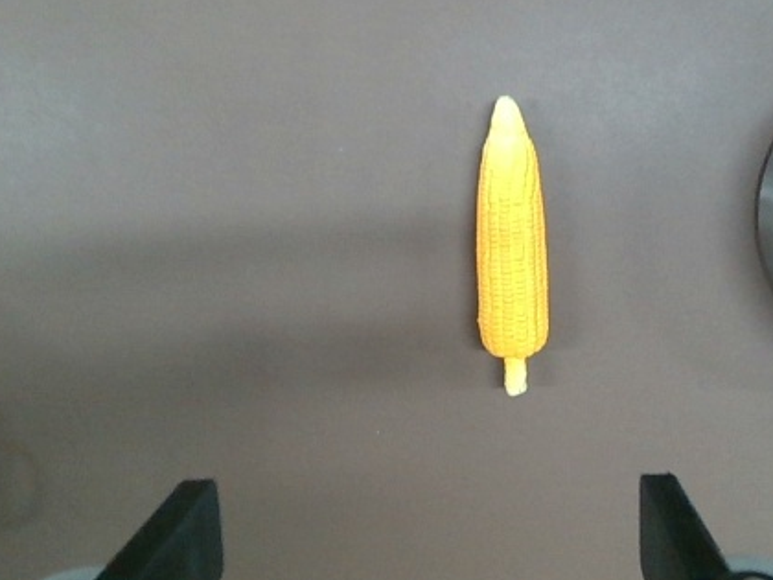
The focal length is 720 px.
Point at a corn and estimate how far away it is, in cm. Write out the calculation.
Position in the image: (508, 216)
Edges: (512, 100), (512, 394)
Size in pixels = 394 - 100 = 294 px
Actual size: about 20.7 cm
Distance = focal length * actual size / size in pixels = 720 * 20.7 / 294 = 50.7 cm
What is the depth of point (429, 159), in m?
0.513
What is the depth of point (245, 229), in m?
0.520
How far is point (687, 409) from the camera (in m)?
0.529
